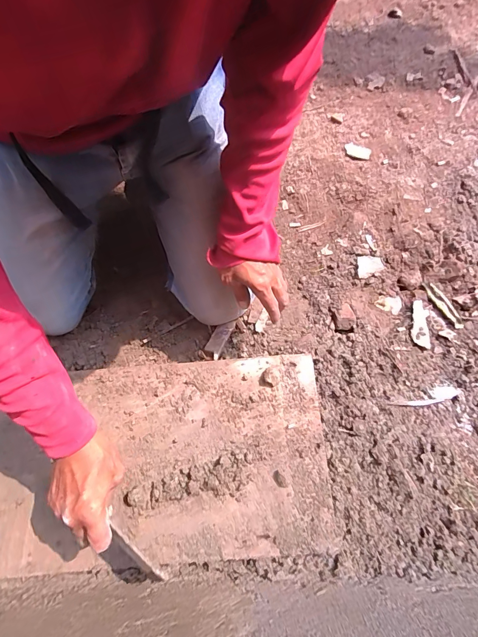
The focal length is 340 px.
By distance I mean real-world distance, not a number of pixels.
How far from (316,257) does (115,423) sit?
0.50 m

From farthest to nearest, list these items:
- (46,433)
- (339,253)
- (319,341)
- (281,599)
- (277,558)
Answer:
(339,253)
(319,341)
(277,558)
(281,599)
(46,433)

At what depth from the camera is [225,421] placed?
0.57 m

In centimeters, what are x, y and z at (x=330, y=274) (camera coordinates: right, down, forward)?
(18.6, -9.0, 68.9)

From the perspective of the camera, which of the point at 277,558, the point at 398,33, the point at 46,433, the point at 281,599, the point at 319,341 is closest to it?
the point at 46,433

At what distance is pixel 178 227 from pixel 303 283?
0.937 ft

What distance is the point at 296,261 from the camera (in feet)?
2.34

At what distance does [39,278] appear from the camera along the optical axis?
1.844ft

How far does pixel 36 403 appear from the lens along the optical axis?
1.203 feet

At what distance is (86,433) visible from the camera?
1.299 ft

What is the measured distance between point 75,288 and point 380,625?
646mm

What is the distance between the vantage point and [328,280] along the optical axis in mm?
683

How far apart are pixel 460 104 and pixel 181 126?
0.81 meters

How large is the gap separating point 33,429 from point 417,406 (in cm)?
57.9

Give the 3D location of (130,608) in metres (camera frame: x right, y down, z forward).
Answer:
(-0.136, 0.366, 0.426)

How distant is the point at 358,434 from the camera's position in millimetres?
572

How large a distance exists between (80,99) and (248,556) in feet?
1.99

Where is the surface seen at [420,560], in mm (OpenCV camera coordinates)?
(272, 364, 507)

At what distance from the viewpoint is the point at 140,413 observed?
573 mm

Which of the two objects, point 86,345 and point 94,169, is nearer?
point 94,169

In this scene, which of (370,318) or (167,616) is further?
(370,318)

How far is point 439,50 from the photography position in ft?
3.00

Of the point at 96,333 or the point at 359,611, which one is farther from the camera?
the point at 96,333
